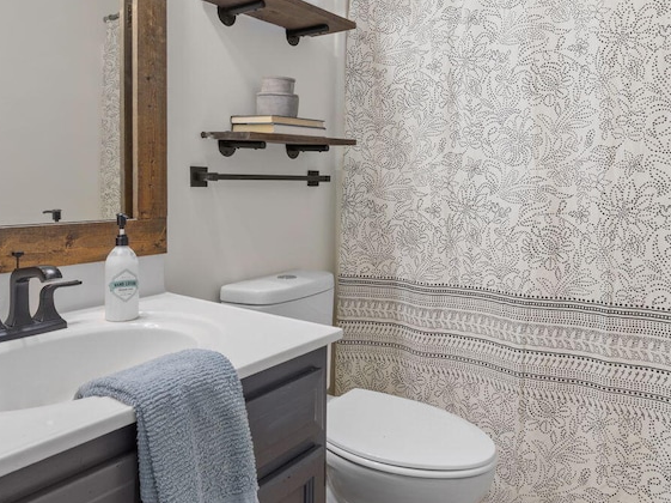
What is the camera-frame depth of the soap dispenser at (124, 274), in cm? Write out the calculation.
Opposite edges: (122, 213), (121, 322)
True size across the view ≈ 22.4 cm
Apparent size = √((122 − 121)² + (322 − 213)²) = 109 px
Focal length ≈ 590 px
Depth = focal length × true size ÷ apparent size = 590 × 22.4 ÷ 109 = 121.2 cm
